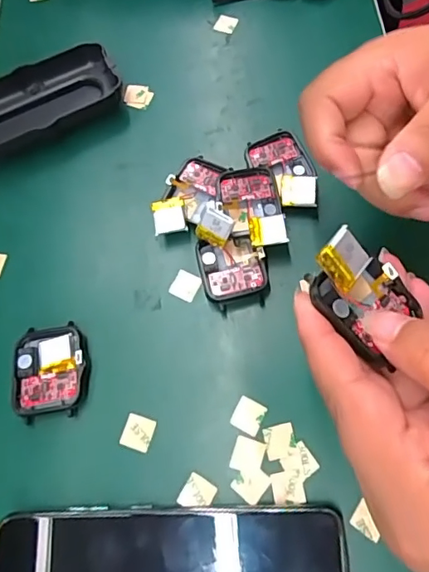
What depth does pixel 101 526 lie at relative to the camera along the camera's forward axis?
27.7 cm

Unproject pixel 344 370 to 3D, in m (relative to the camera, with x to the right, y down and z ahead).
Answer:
(0.047, 0.028, 0.188)

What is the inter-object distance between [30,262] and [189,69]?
0.17m

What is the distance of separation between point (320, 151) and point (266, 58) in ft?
0.58

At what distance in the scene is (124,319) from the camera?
0.31m

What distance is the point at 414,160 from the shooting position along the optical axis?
0.640 ft

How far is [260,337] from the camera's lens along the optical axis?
307 millimetres

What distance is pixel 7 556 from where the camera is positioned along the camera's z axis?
27.9 centimetres

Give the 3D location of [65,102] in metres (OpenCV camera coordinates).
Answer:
(-0.107, -0.133, 0.361)

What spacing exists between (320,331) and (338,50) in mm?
260

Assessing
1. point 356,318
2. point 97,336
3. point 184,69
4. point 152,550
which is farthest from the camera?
point 184,69

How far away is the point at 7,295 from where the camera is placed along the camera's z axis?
32.5 centimetres

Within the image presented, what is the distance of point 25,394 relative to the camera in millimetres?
302

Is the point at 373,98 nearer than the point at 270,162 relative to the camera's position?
Yes

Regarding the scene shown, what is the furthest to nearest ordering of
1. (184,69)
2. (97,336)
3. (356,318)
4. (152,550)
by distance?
(184,69)
(97,336)
(152,550)
(356,318)

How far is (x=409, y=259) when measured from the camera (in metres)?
0.30

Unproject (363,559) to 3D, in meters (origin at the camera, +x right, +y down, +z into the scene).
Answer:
(0.072, 0.126, 0.270)

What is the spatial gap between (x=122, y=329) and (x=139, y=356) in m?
0.02

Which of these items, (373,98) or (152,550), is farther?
(152,550)

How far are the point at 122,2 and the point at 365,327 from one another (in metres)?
0.33

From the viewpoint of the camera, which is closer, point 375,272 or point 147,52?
point 375,272

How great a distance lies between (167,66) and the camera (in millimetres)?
366

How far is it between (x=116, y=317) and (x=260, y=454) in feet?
0.36
